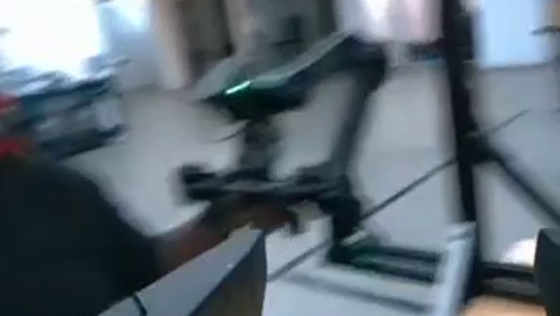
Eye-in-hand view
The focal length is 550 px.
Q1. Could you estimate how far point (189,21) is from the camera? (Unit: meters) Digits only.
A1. 5.074

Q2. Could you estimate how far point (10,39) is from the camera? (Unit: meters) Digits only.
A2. 4.429

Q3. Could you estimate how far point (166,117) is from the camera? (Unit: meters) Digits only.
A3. 5.406

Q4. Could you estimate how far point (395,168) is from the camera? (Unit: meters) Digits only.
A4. 3.825

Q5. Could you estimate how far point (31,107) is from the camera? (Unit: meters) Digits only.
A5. 4.520

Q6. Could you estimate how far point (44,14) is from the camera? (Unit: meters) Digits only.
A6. 4.542

